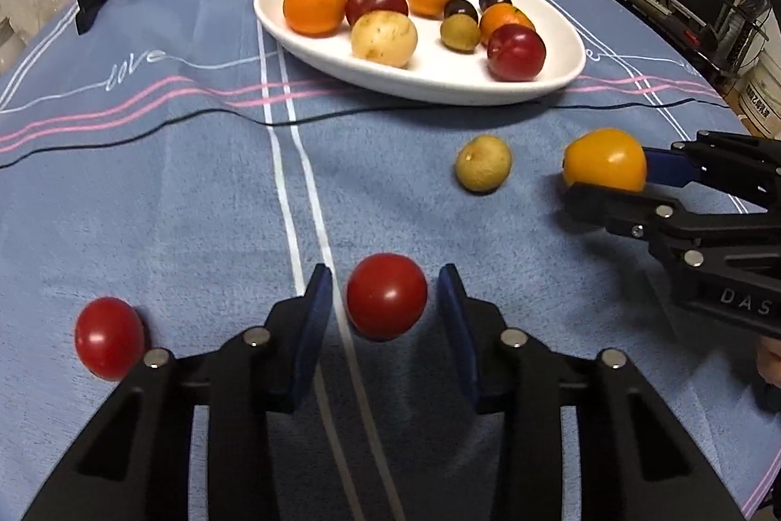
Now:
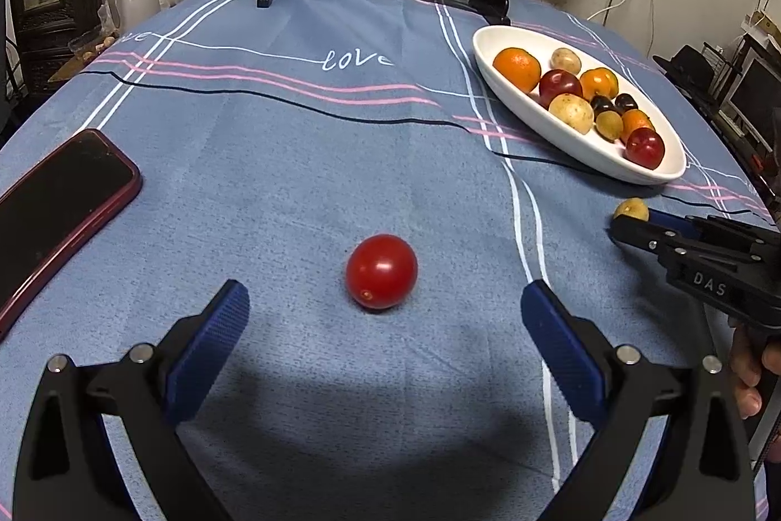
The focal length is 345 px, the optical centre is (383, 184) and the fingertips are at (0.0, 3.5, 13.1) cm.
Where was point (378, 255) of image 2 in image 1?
[92, 325]
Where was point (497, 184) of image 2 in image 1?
[256, 177]
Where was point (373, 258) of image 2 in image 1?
[88, 329]
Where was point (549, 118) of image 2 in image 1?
[328, 58]
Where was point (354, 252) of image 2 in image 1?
[77, 324]
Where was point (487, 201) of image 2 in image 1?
[247, 203]
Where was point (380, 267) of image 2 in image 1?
[93, 339]
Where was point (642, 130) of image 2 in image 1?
[506, 27]
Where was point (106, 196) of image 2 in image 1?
out of view
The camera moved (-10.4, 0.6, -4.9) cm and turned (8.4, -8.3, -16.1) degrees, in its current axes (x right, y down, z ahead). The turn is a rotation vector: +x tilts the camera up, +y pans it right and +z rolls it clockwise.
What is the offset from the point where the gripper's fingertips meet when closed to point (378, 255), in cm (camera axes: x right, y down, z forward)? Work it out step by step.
Same point in image 1: (92, 325)
Lens distortion: too large to triangulate
Depth by eye ≈ 13.5 cm
Right of the camera = (x − centre x) × depth ÷ focal length = (378 − 383) × 13.5 ÷ 345 = -0.2 cm
Down from the camera = (y − centre y) × depth ÷ focal length = (255 − 184) × 13.5 ÷ 345 = 2.8 cm
Offset = (right, down, depth) − fingertips = (-0.2, 2.8, 13.5) − (0.0, 3.5, 13.1) = (-0.2, -0.7, 0.4) cm
Between the fingers? maybe
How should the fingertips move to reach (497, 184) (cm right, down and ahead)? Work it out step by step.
Same point in image 1: (256, 177)
Lens distortion: small
With the camera's turn undone = (256, 177) rotated by (-8.4, 8.3, 16.1) degrees = (309, 200)
Shift in x = 309 − 497 = -188 px
Pixels from centre = 309 − 383 = -74 px
Depth = (focal length × move right − pixels from centre × move ahead) ÷ shift = (345 × (-10.4) − (-74) × (-4.9)) ÷ (-188) = (-3588 − 362.6) ÷ (-188) = -3950.6 ÷ (-188) = 21.0 cm
Right of the camera ≈ 7.2 cm
Down from the camera ≈ 0.0 cm
Offset = (right, down, depth) − fingertips = (7.2, 0.0, 21.0) − (0.0, 3.5, 13.1) = (7.2, -3.5, 7.9) cm
Between the fingers? no
